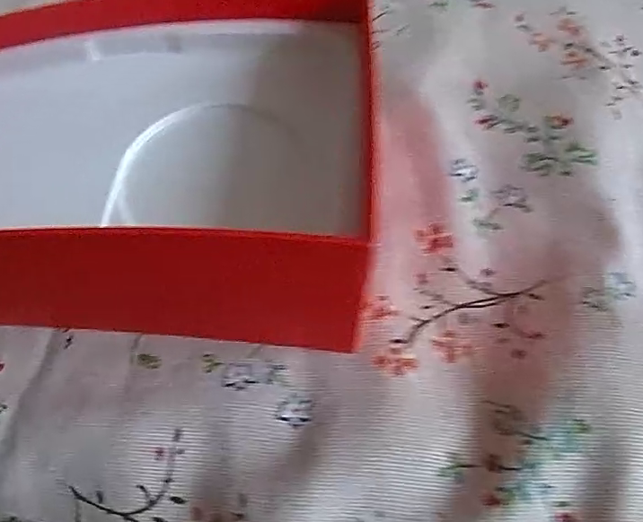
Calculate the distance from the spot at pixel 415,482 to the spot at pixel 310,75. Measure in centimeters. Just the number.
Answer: 11.2
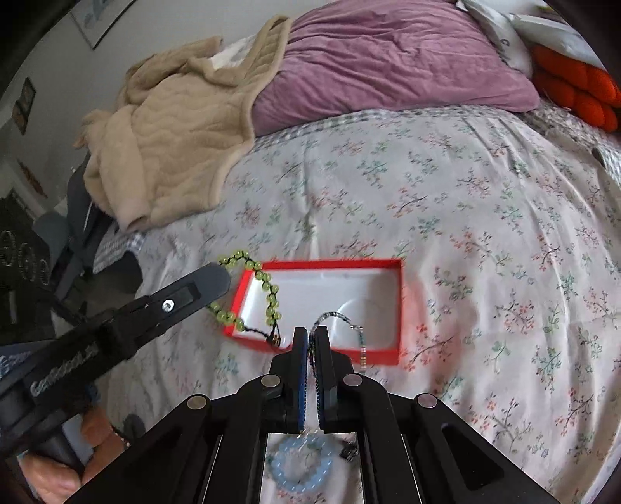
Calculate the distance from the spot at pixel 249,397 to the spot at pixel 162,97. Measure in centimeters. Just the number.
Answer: 93.1
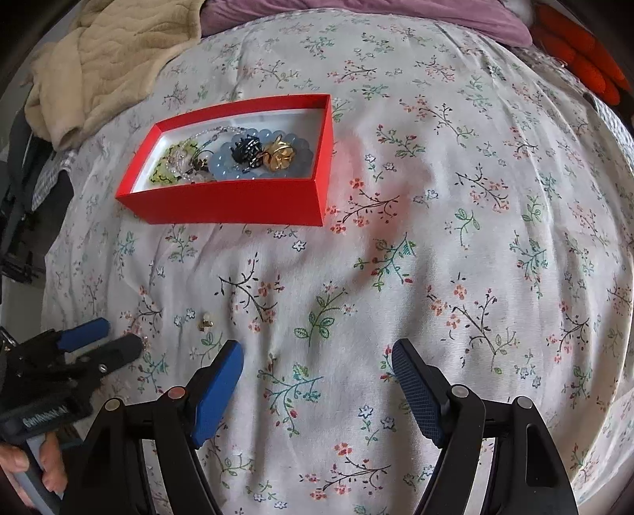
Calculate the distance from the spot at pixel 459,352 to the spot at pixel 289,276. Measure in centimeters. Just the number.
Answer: 12.8
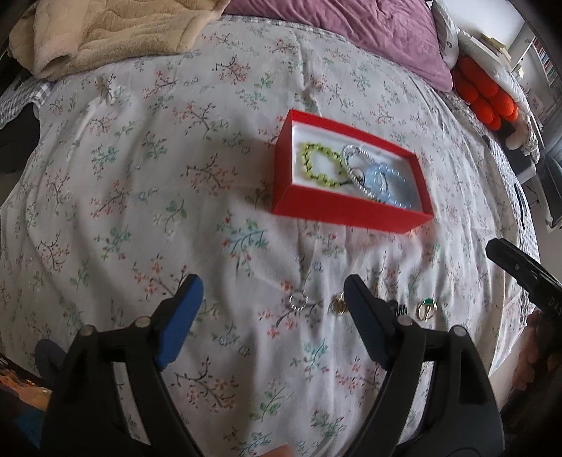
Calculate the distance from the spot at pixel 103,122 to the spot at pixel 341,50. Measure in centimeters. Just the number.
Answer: 44.8
